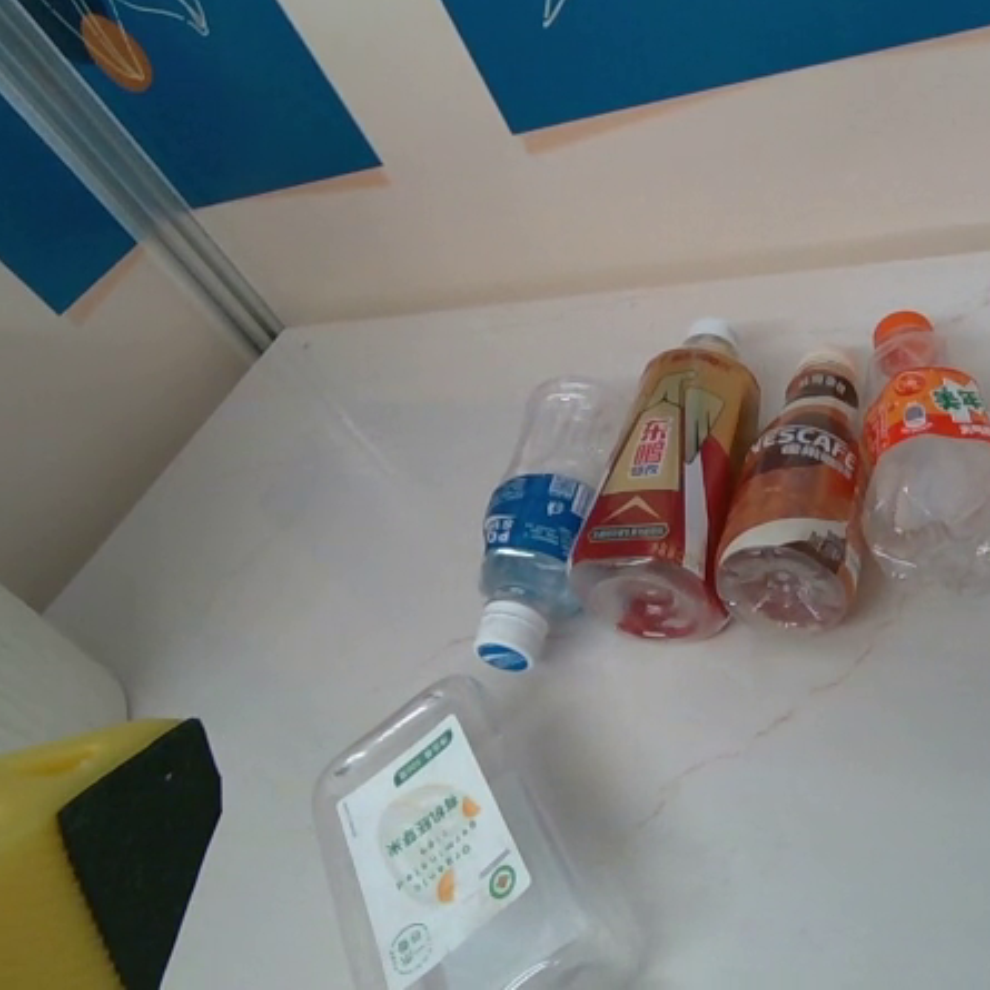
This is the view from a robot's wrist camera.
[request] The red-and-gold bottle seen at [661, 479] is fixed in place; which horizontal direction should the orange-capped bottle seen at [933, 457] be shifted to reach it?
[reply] left
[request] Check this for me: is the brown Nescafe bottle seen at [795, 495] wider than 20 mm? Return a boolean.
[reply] true
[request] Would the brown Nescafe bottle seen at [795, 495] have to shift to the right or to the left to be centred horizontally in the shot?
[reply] left
